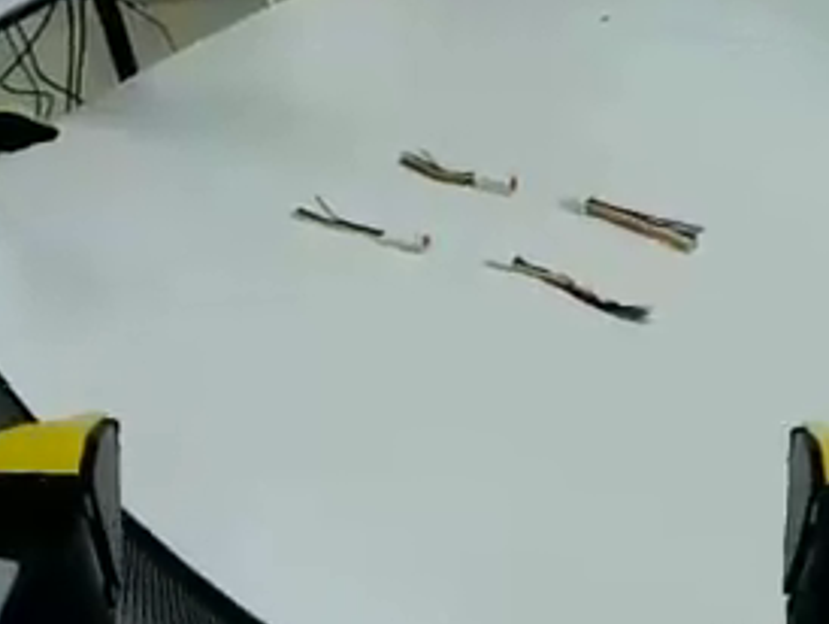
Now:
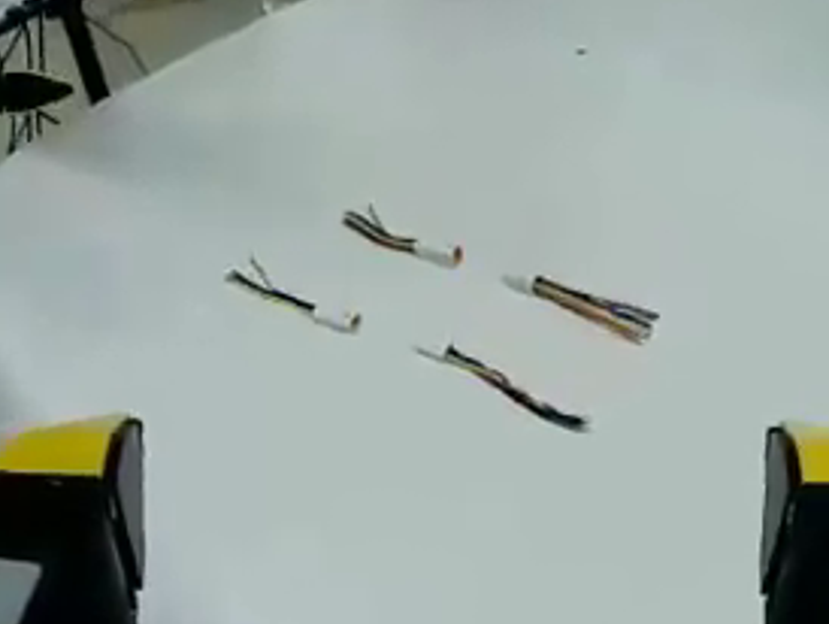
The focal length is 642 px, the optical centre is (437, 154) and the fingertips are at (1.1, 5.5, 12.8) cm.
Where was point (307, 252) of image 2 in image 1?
[368, 189]
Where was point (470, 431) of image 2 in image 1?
[538, 327]
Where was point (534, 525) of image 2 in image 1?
[610, 402]
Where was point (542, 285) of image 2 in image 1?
[595, 206]
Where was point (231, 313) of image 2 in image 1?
[301, 242]
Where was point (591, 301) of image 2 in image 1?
[641, 217]
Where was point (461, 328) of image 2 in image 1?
[525, 243]
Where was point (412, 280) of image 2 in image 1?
[473, 206]
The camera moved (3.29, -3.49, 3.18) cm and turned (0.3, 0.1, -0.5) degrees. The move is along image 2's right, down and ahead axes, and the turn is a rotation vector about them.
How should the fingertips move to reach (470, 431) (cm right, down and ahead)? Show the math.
In image 1: (538, 327)
Lens distortion: too large to triangulate
Depth by eye ≈ 24.9 cm
Right of the camera ≈ 1.4 cm
Down from the camera ≈ 11.5 cm
Offset = (right, down, depth) - fingertips = (1.4, 11.5, 24.9) - (1.1, 5.5, 12.8) = (0.3, 6.0, 12.1) cm
Would the fingertips close on that exact spot? no
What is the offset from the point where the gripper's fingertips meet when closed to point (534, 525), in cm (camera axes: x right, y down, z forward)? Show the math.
In image 1: (610, 402)
Lens distortion: too large to triangulate
Depth by eye ≈ 20.5 cm
Right of the camera ≈ 3.5 cm
Down from the camera ≈ 13.6 cm
Offset = (right, down, depth) - fingertips = (3.5, 13.6, 20.5) - (1.1, 5.5, 12.8) = (2.4, 8.1, 7.7) cm
Would the fingertips close on that exact spot? no
